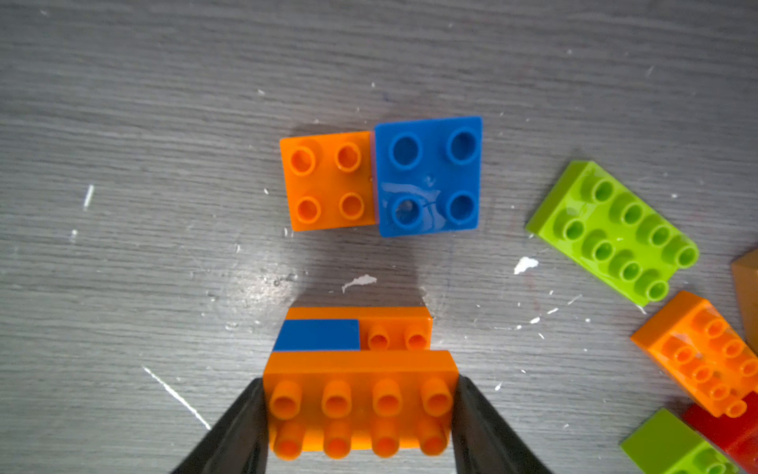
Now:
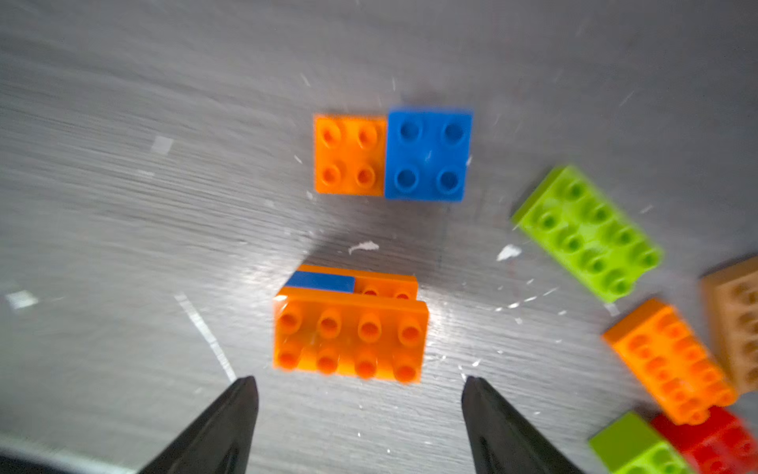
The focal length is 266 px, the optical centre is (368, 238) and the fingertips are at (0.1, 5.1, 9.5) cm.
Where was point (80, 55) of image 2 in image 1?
out of view
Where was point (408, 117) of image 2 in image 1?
[403, 131]
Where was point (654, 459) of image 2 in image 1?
[698, 460]
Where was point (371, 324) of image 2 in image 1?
[390, 397]
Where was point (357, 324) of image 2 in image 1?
[372, 396]
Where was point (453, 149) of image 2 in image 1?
[464, 166]
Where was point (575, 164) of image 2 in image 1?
[596, 158]
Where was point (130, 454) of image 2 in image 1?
out of view
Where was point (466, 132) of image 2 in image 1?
[478, 141]
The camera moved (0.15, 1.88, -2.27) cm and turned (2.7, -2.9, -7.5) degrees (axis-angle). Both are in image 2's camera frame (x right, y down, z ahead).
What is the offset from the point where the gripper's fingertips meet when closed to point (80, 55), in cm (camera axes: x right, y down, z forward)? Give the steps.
Same point in image 1: out of view, so can't triangulate
Depth ~ 12.4 cm
Right of the camera ~ -13.5 cm
Down from the camera ~ -8.0 cm
Offset = (right, down, depth) - fingertips = (-13.5, -8.0, 12.4) - (0.1, 5.1, 9.5) = (-13.6, -13.1, 2.9) cm
Between the fingers? no
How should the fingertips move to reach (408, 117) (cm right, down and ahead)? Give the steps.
Same point in image 1: (403, 131)
Lens distortion: small
With the camera's turn undone = (403, 131) rotated by (-2.7, 2.9, 7.5) degrees = (429, 151)
Disparity in y = 151 - 117 = 34 px
Pixels from centre = 151 - 238 = -87 px
Depth = (focal length * move down - pixels from centre * move ahead) / disparity = (266 * 1.88 - (-87) * (-2.27)) / 34 = (500.08 - 197.49) / 34 = 302.59 / 34 = 8.9 cm
Right of the camera ~ 1.4 cm
Down from the camera ~ -3.8 cm
Offset = (right, down, depth) - fingertips = (1.4, -3.8, 8.9) - (0.1, 5.1, 9.5) = (1.3, -8.9, -0.6) cm
Between the fingers? no
